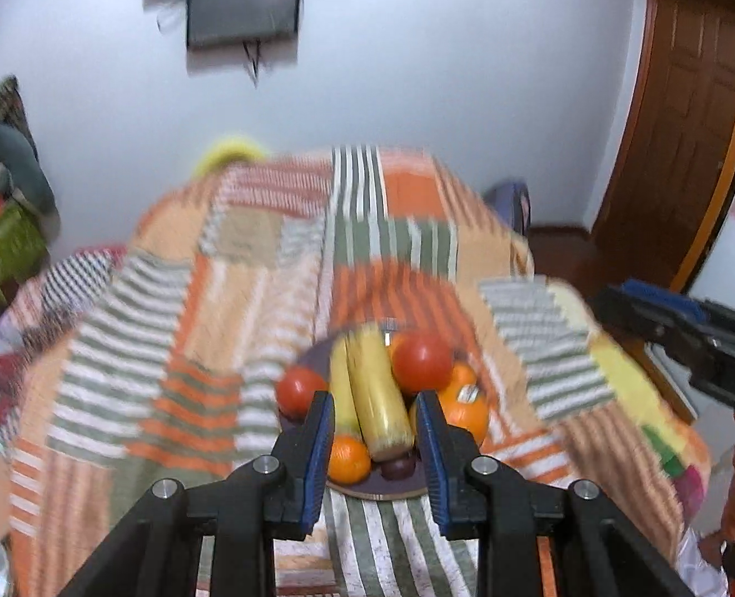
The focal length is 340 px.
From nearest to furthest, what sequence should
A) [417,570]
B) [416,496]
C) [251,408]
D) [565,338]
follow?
[417,570]
[416,496]
[251,408]
[565,338]

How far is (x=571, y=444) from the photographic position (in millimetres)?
264

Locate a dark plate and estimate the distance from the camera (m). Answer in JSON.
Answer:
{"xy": [371, 493], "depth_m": 0.229}

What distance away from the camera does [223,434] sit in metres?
0.274

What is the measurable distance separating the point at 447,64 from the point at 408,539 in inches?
60.04

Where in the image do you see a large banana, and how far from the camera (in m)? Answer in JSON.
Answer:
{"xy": [380, 399], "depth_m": 0.251}

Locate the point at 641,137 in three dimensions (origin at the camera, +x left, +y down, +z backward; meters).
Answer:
(-1.591, -0.980, -1.352)

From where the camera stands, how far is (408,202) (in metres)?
0.606

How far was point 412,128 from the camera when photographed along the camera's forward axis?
1.322m

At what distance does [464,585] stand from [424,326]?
279 millimetres

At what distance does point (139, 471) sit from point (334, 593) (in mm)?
181

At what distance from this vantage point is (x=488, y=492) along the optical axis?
64mm

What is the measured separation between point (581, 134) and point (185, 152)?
200.7 centimetres

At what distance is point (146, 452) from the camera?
0.222 metres

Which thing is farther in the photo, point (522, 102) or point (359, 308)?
point (522, 102)

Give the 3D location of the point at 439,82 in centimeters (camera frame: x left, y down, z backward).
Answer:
(-29.2, -90.8, -120.3)

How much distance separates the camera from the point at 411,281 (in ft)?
1.562

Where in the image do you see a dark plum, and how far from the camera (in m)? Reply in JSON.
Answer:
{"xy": [397, 467], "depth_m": 0.247}

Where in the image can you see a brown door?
(682, 122)

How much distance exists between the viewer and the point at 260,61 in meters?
0.984

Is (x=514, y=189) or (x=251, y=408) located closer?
(x=251, y=408)
